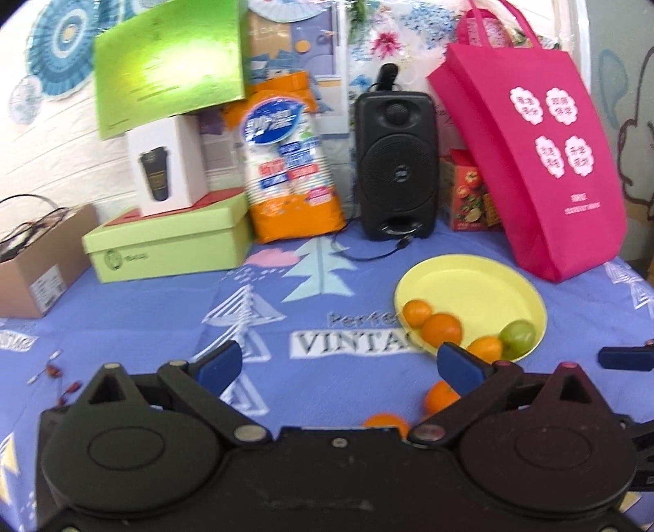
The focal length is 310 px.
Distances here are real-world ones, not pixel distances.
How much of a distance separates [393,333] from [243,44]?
45.3cm

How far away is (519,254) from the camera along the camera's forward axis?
38.9cm

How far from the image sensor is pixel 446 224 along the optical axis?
19.89 inches

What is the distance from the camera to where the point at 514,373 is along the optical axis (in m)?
0.084

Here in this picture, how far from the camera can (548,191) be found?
1.164 ft

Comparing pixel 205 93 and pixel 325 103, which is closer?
pixel 205 93

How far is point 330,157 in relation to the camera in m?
0.528

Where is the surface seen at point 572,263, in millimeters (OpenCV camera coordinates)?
(343, -10, 348)

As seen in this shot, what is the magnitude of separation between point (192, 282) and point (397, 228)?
321mm

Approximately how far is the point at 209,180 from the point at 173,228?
6.47 inches

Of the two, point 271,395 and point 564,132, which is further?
point 564,132

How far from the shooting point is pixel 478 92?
36.1 centimetres

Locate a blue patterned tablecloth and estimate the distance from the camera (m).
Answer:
(163,311), 0.353 m

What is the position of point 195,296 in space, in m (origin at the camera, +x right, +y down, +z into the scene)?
(-0.189, 0.035, 0.378)

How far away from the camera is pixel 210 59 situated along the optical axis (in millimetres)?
337

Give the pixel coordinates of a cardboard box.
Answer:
(36, 266)

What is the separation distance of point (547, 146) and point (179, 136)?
22.62 inches

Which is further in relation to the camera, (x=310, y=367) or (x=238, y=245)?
(x=238, y=245)

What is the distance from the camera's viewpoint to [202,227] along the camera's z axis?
15.43 inches
